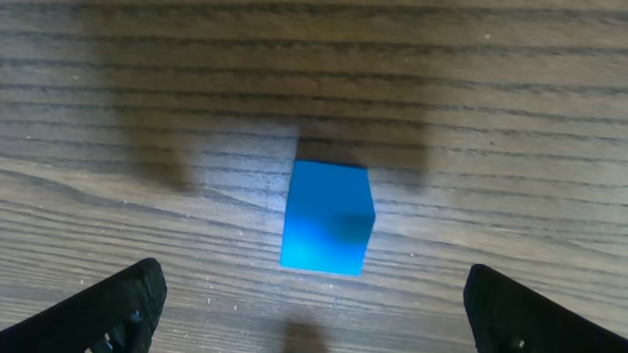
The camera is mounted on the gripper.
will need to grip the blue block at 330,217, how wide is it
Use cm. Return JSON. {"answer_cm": 2.6}
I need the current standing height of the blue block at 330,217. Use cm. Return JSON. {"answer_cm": 2.8}
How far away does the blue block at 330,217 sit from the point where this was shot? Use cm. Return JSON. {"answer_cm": 9.3}
